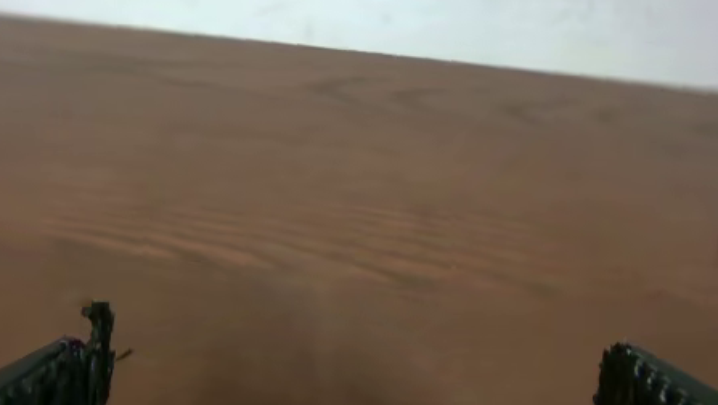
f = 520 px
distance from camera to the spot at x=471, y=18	56 cm
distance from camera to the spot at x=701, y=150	49 cm
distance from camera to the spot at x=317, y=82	52 cm
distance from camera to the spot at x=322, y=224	36 cm
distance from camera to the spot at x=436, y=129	47 cm
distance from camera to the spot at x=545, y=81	58 cm
